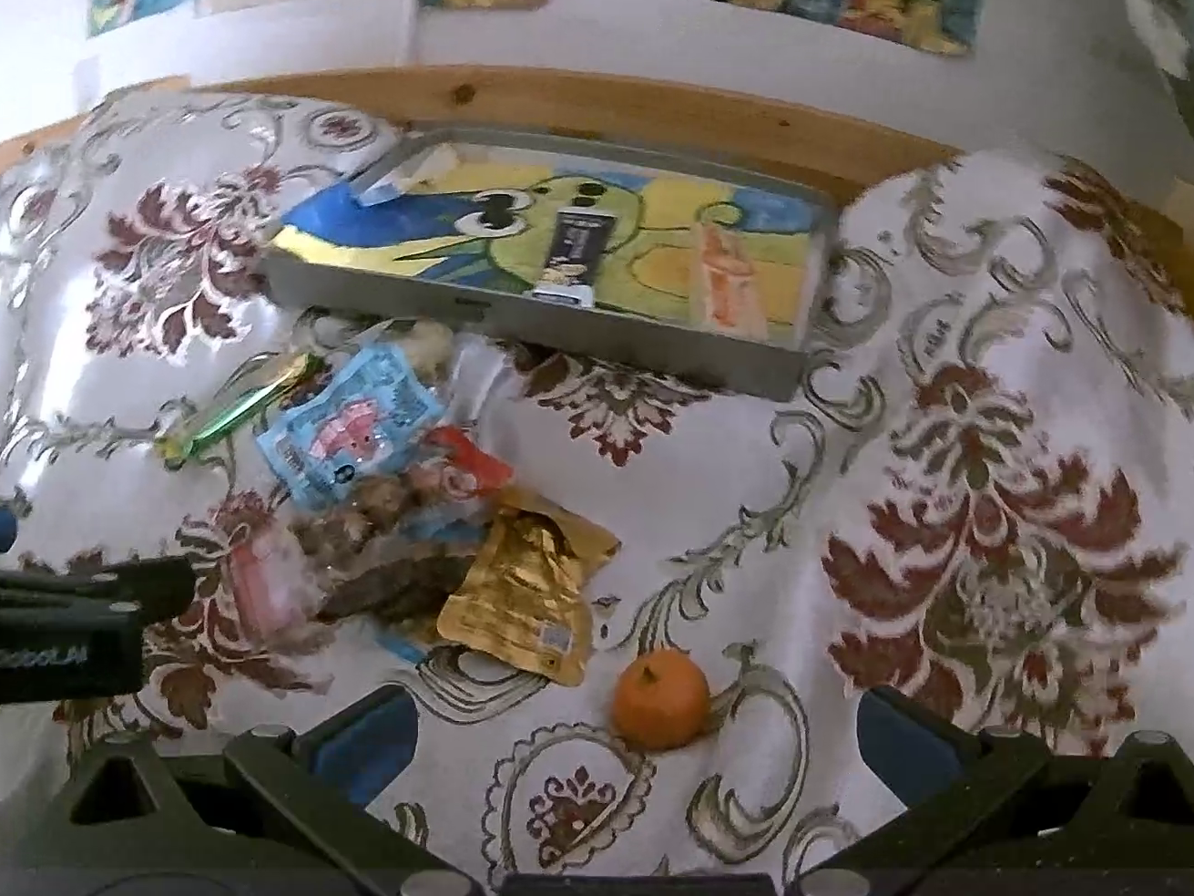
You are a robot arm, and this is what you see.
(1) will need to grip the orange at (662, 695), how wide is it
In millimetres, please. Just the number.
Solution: 35
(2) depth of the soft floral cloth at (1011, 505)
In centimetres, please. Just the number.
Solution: 25.1
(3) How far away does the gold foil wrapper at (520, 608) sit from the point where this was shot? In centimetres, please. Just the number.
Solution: 27.8
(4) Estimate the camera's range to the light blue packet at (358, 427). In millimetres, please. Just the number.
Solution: 321
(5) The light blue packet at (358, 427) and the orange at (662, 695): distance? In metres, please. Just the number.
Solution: 0.203
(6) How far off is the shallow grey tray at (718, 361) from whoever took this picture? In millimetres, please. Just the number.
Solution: 347
